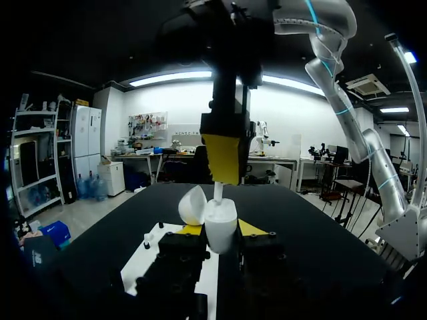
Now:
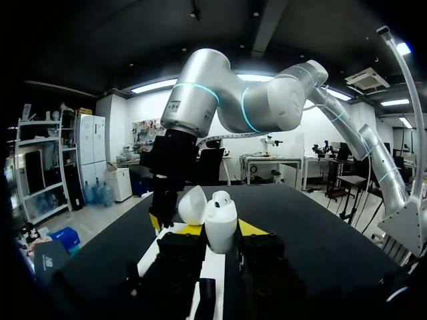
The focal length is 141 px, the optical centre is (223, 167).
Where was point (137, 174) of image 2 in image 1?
[130, 168]
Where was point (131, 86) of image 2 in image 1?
[129, 79]
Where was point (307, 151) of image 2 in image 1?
[303, 153]
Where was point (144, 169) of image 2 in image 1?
[138, 164]
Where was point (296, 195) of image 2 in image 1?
[293, 196]
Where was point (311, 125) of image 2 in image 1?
[308, 127]
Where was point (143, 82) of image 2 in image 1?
[142, 75]
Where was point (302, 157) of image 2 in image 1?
[298, 159]
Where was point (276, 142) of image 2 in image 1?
[272, 142]
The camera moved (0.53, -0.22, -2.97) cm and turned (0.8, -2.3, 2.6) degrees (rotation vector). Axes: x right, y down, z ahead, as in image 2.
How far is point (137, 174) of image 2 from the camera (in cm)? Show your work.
In image 1: (130, 168)
Lens distortion: too large to triangulate
Depth by eye ≈ 294.5 cm
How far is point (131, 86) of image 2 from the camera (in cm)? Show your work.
In image 1: (129, 79)
Lens distortion: too large to triangulate
Depth by eye ≈ 244.6 cm
